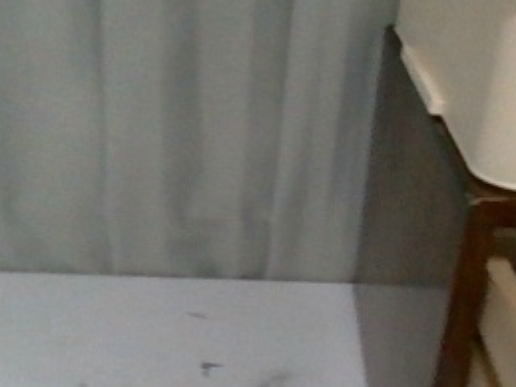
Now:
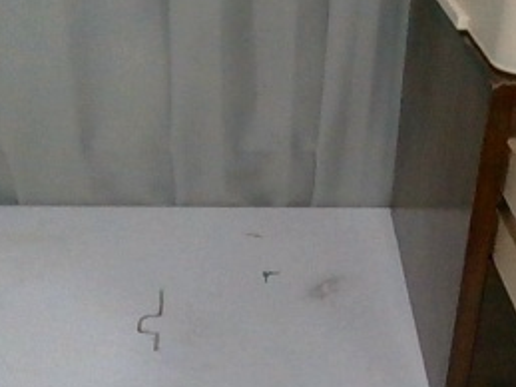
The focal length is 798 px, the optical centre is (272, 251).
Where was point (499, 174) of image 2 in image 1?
[474, 303]
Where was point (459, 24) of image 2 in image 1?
[432, 108]
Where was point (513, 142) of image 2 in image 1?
[493, 266]
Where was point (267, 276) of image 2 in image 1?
[208, 369]
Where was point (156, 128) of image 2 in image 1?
[88, 190]
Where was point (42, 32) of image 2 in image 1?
out of view
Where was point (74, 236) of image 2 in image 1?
out of view
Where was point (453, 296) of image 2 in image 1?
out of view
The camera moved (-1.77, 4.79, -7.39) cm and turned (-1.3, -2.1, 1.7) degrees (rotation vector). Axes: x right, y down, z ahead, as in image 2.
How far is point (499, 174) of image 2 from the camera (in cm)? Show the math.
In image 1: (474, 303)
Lens distortion: small
With the camera's turn undone = (474, 303) rotated by (1.3, 2.1, -1.7) degrees = (506, 279)
Shift in y = 279 − 174 = 105 px
Pixels from centre = 279 − 251 = 28 px
Depth = (focal length × move down − pixels from centre × move ahead) ÷ shift = (798 × 4.79 − 28 × (-7.39)) ÷ 105 = (3822.42 − (-206.92)) ÷ 105 = 4029.34 ÷ 105 = 38.4 cm
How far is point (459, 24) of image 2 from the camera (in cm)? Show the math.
In image 1: (432, 108)
Lens distortion: small
With the camera's turn undone = (432, 108) rotated by (1.3, 2.1, -1.7) degrees = (459, 83)
Shift in y = 83 − 24 = 59 px
Pixels from centre = 83 − 251 = -168 px
Depth = (focal length × move down − pixels from centre × move ahead) ÷ shift = (798 × 4.79 − (-168) × (-7.39)) ÷ 59 = (3822.42 − 1241.52) ÷ 59 = 2580.9 ÷ 59 = 43.7 cm
